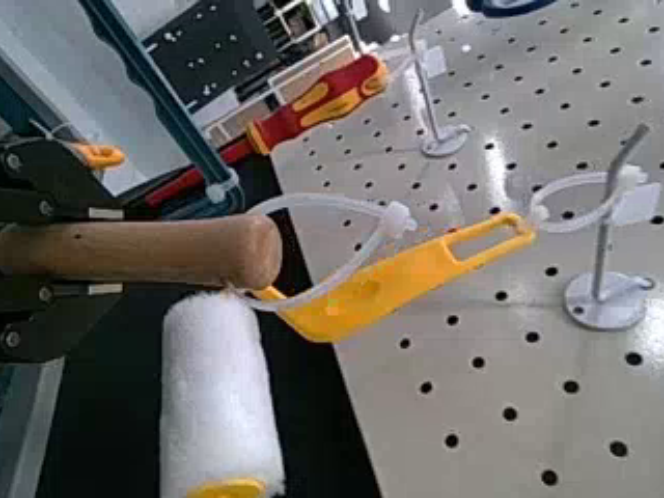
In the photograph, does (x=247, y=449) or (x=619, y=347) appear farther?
(x=619, y=347)

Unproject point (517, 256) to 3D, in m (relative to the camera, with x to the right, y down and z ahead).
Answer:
(0.105, 0.004, 0.262)

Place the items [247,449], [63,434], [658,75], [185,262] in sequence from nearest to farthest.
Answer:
1. [185,262]
2. [247,449]
3. [658,75]
4. [63,434]

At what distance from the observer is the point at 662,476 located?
17.3cm

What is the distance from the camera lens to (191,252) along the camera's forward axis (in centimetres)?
10.4

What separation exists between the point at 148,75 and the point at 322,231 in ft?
0.627

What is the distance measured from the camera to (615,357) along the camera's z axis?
206 millimetres

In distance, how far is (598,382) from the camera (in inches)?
7.97

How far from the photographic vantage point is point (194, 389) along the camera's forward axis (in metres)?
0.160

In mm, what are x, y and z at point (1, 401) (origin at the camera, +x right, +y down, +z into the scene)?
(-150, 69, 192)

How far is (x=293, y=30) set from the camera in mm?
4259

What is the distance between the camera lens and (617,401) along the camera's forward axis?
0.195 metres

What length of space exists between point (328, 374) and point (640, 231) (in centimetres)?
18.8

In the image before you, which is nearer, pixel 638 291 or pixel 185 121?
pixel 185 121

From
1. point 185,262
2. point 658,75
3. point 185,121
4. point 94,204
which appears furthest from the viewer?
point 658,75

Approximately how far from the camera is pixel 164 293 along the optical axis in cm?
40.7

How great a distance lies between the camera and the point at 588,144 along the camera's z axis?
294mm

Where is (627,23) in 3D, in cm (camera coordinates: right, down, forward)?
(22.6, -17.3, 35.7)

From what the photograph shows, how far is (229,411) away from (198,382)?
0.056 ft

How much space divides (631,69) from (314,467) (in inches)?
13.27

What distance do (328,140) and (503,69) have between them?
161 mm

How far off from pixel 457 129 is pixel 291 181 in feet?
0.489

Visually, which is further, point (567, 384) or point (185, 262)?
point (567, 384)
